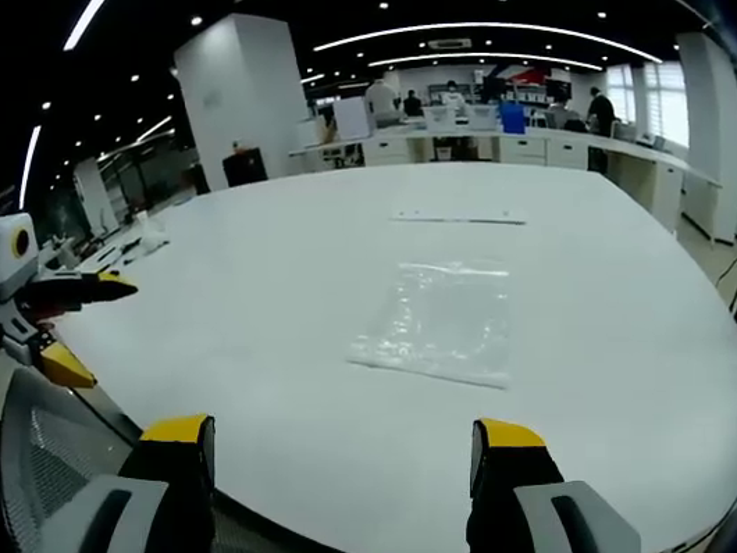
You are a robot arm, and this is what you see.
measured depth of the surface at [213, 95]:
224.7 centimeters
the surface at [237, 402] depth value:
27.2 centimeters
the surface at [182, 145] distance from viewpoint:
287.9 centimeters
depth order the surface at [487, 50] vs the surface at [442, 291] - farther:
the surface at [487, 50]
distance camera to the surface at [444, 296]:
38.4 centimeters
